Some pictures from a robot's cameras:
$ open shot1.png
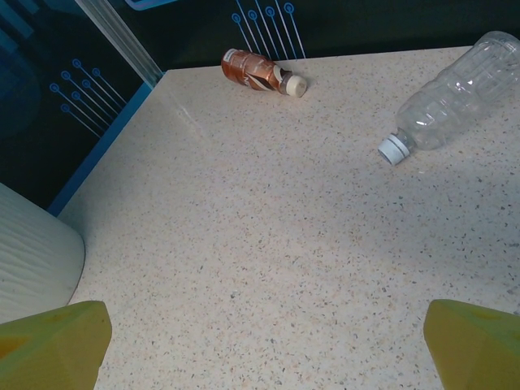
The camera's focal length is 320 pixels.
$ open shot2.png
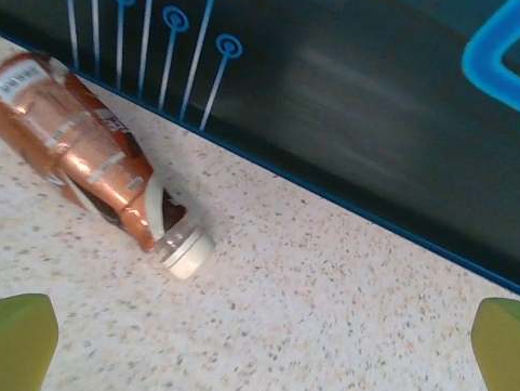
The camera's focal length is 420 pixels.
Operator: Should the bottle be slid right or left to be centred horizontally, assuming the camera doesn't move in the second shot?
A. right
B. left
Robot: A.
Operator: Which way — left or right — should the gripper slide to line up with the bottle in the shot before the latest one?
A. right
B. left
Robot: A.
